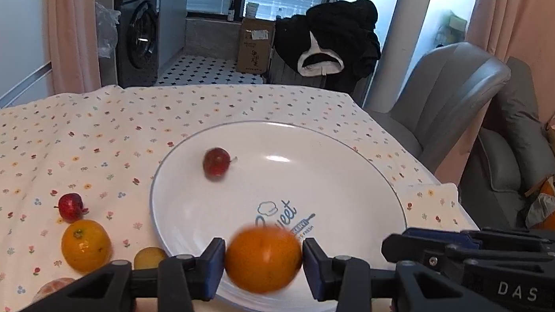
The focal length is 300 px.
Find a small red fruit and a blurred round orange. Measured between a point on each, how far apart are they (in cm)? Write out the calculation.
Small red fruit: at (70, 207), depth ≈ 20.4 cm
Blurred round orange: at (263, 259), depth ≈ 12.7 cm
Offset across the image ≈ 16.0 cm
Depth offset = 20.4 - 12.7 = 7.7 cm
Straight-line distance = √(offset across the image² + depth offset²) = √(16.0² + 7.7²) = 17.8 cm
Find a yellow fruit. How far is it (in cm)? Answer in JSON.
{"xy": [148, 257], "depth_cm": 18.3}
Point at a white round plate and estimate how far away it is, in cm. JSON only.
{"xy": [348, 163], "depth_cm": 28.7}
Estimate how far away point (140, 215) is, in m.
0.232
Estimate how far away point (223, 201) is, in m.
0.252
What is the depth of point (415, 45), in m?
1.025
